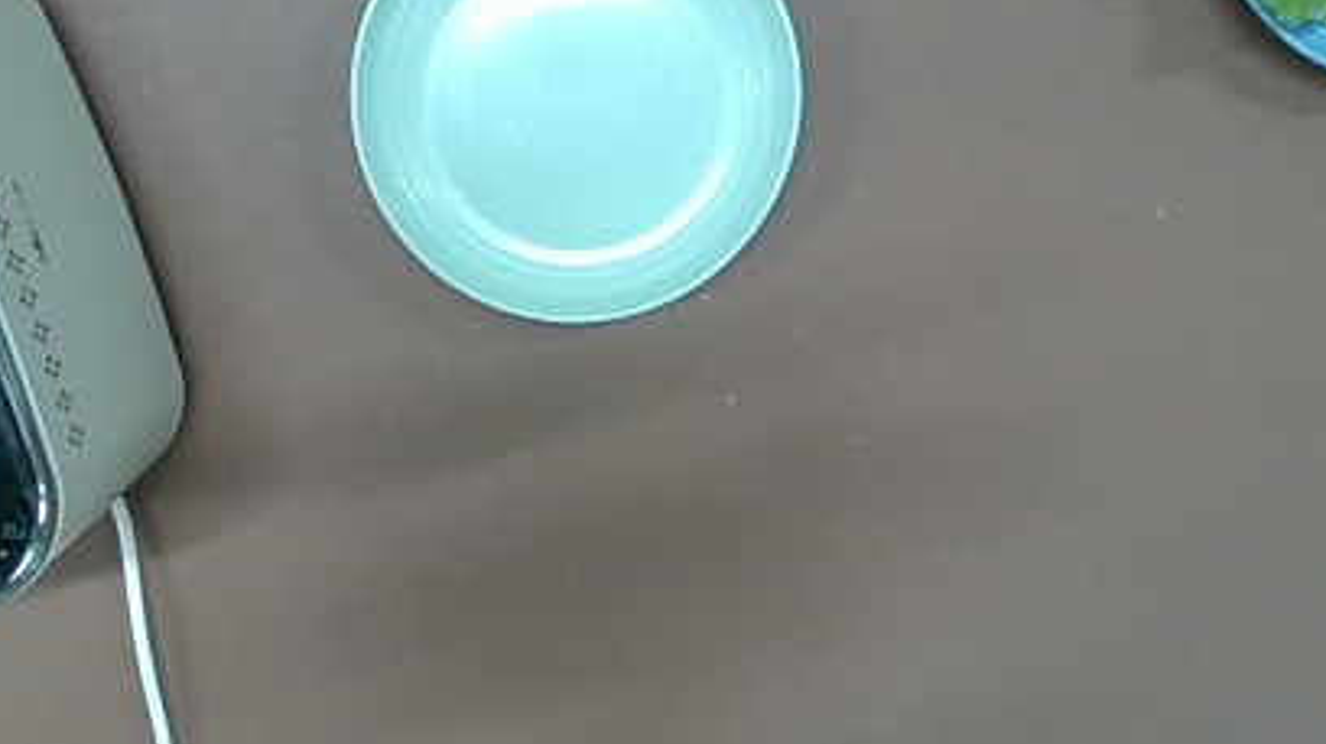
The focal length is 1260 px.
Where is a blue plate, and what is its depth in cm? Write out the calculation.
Location: (573, 60)
Edge pixels: (352, 95), (801, 95)
Span in the image = 801 - 352 = 449 px
Actual span ~ 19.9 cm
Depth = focal length * actual span / span in the image = 1260 * 19.9 / 449 = 55.8 cm
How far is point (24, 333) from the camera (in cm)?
43.9
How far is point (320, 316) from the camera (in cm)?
60.0
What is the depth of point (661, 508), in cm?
61.8
